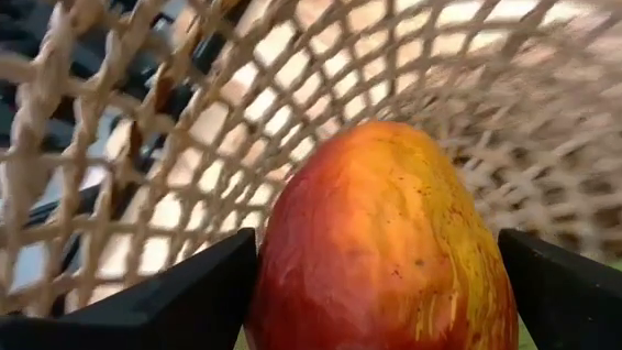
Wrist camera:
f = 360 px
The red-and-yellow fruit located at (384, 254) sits 3 centimeters from the gripper's fingertips.
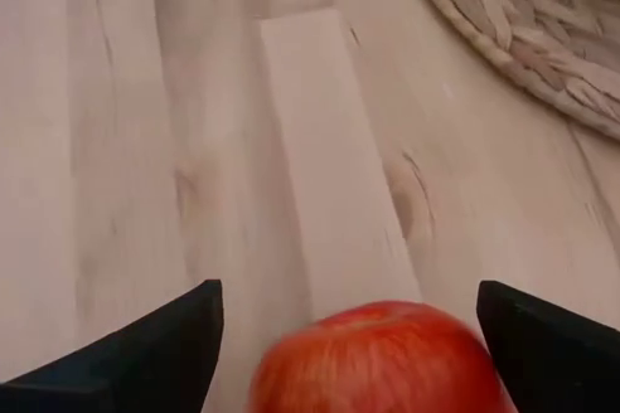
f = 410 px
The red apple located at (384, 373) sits 2 centimeters from the gripper's fingertips.
